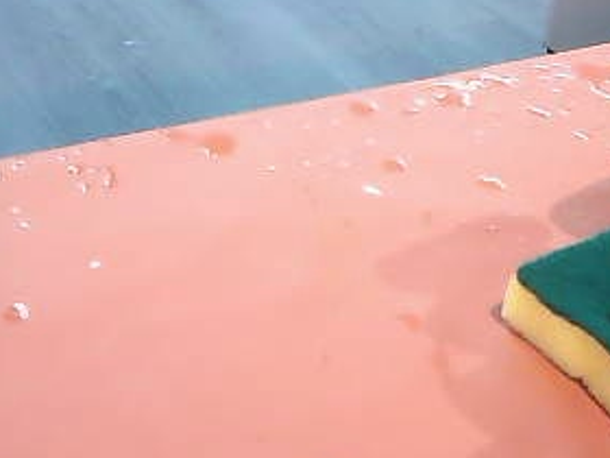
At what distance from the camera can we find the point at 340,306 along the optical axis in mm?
418

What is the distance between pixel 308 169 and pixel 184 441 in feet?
0.599

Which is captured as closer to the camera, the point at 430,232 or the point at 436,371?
the point at 436,371

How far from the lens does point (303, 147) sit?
51.8 cm

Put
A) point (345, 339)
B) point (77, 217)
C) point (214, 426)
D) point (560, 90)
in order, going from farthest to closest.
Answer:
1. point (560, 90)
2. point (77, 217)
3. point (345, 339)
4. point (214, 426)

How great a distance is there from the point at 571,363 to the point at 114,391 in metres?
0.172

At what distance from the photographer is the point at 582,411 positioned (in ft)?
1.234

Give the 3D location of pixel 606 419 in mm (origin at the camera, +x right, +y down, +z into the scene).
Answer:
(114, 72, 372)

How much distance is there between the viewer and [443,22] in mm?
2290

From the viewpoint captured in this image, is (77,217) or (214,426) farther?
(77,217)

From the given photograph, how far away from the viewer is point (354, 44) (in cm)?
216.6

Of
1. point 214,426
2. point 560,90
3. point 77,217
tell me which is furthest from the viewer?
point 560,90

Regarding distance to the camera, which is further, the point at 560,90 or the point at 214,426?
the point at 560,90

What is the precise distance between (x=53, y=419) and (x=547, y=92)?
0.362m

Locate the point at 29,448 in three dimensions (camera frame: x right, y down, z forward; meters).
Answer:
(-0.090, 0.072, 0.352)

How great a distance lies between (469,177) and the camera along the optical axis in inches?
19.90

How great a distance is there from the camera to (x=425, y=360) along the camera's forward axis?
0.393m

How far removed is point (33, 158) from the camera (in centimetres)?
49.0

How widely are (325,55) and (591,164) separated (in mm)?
1620

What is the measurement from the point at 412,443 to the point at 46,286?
0.532ft

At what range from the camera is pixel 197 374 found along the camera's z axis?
1.253 feet

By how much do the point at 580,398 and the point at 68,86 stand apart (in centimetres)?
167.5

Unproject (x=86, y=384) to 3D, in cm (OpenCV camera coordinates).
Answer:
(-7.8, 5.5, 37.5)
